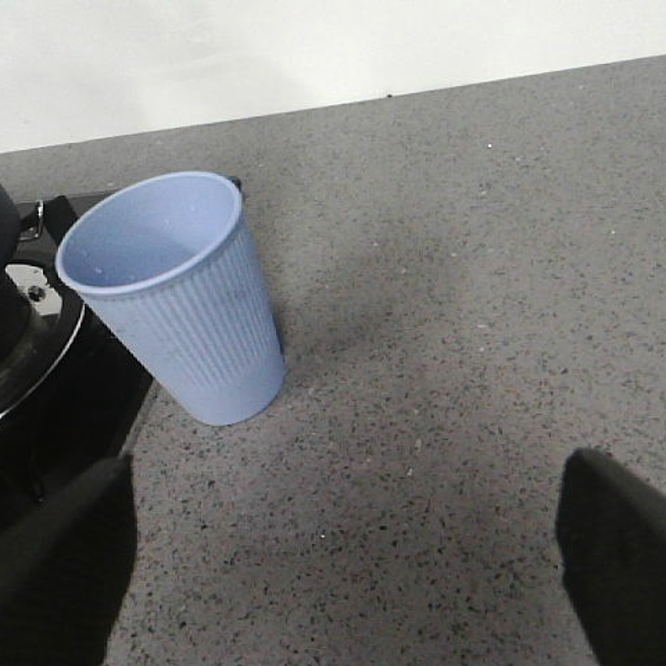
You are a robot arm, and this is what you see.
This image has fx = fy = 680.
Is the gap between the fingertips and the light blue ribbed cup at (140, 267) smaller than 0.2 metres? (Y/N)
N

